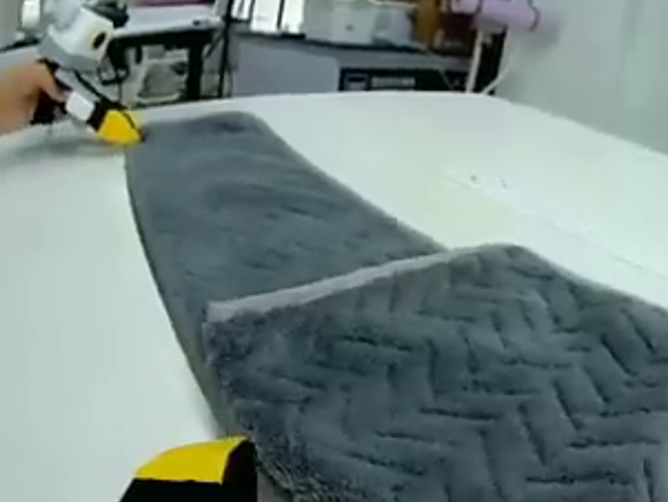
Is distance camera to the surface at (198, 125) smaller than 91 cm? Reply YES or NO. YES.
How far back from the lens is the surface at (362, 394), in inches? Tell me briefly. The surface at (362, 394) has a depth from the camera of 5.8 in.
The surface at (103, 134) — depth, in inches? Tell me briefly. In camera coordinates, the surface at (103, 134) has a depth of 19.1 in.
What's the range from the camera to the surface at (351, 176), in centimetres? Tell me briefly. From where the picture was taken, the surface at (351, 176) is about 45.2 cm away.
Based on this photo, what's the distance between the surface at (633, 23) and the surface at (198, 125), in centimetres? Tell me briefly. The 3D distance between the surface at (633, 23) and the surface at (198, 125) comes to 251.5 cm.
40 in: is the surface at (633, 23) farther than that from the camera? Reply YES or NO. YES.
